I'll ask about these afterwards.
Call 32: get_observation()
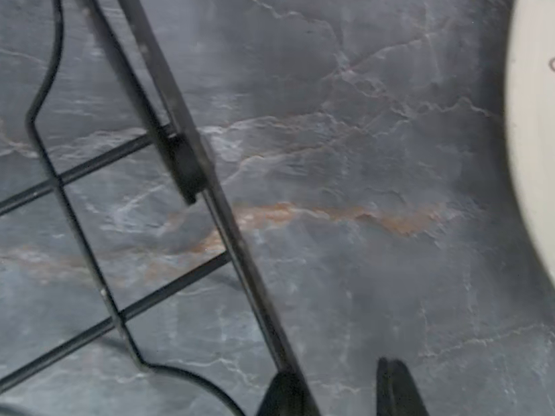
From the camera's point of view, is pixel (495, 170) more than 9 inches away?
No
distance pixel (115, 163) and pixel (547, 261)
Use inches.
5.5 inches
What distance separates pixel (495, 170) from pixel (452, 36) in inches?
1.9 inches
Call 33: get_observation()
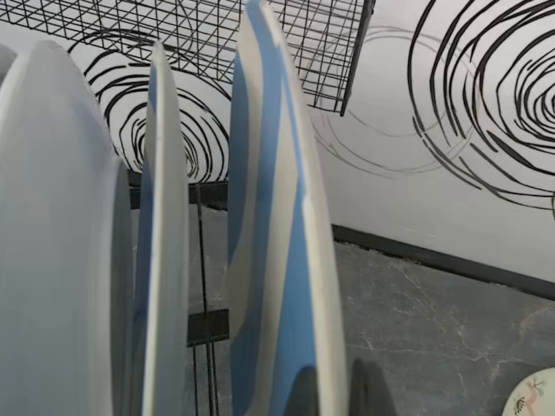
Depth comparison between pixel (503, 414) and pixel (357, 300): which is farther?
Pixel (357, 300)
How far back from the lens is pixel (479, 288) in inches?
21.8 inches
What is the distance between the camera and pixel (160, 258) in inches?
4.9 inches
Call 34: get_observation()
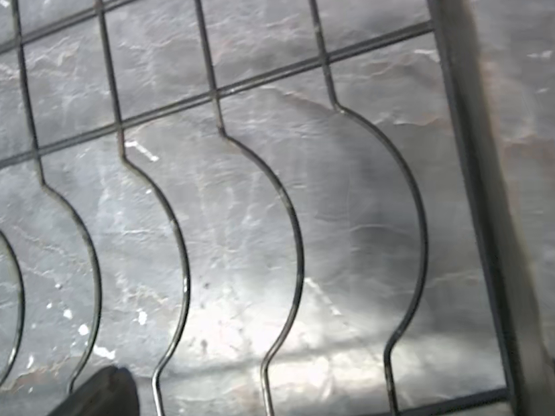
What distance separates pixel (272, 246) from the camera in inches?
6.2 inches
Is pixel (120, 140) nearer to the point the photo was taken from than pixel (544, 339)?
No
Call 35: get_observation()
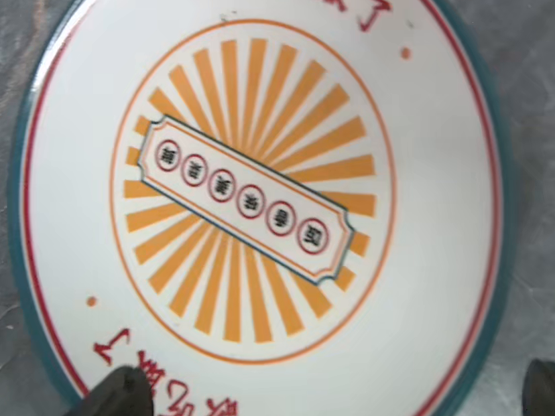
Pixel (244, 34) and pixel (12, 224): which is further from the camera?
Pixel (12, 224)
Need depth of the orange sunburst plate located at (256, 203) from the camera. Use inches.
7.1 inches
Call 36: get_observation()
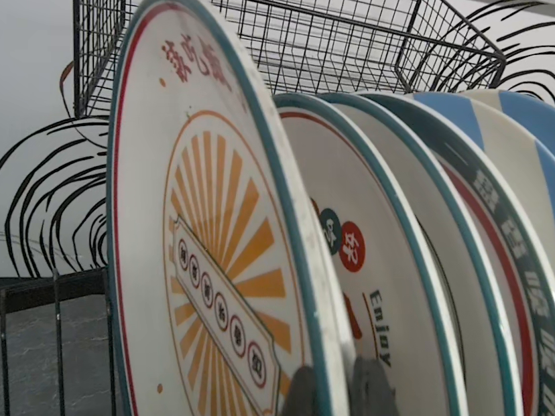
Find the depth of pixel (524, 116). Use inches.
7.6 inches
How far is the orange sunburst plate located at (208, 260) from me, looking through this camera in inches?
6.7 inches
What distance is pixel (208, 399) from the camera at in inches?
7.2 inches
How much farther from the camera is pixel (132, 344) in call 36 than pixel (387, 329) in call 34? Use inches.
2.8 inches
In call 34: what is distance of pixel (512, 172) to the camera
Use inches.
4.9 inches
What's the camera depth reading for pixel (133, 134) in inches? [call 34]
6.9 inches
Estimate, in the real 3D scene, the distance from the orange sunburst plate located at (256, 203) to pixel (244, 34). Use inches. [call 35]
2.5 inches
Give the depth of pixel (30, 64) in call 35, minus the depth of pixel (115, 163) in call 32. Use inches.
3.5 inches
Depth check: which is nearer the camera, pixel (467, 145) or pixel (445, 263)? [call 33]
Pixel (467, 145)
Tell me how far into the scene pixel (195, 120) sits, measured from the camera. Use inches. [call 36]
6.3 inches
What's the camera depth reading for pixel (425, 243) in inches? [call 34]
5.4 inches
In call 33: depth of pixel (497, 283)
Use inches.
22.1 inches
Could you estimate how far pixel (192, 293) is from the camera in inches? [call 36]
7.3 inches
